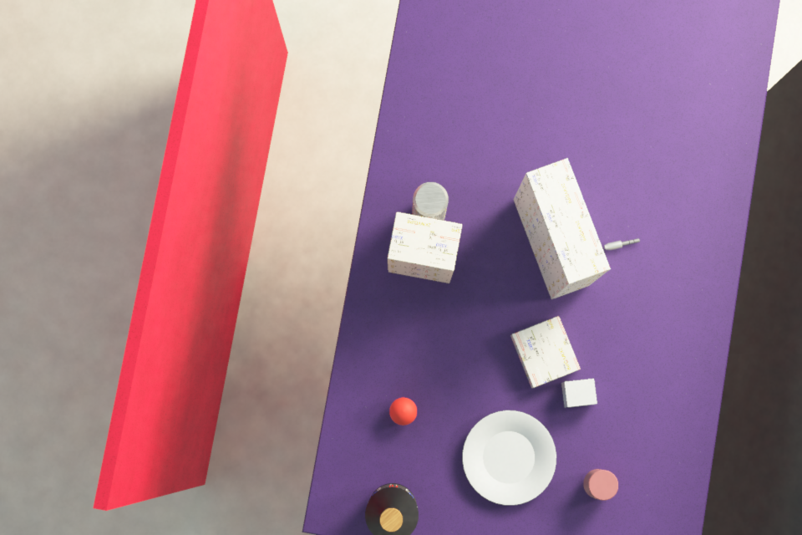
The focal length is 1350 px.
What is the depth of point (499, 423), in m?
2.097
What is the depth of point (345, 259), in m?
3.046
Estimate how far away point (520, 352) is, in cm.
209.4
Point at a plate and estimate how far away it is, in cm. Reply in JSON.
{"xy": [509, 457], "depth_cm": 209.8}
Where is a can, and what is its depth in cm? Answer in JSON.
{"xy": [430, 201], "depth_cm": 201.5}
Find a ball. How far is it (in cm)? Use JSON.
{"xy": [403, 411], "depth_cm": 206.8}
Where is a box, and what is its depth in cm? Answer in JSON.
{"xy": [423, 247], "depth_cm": 197.6}
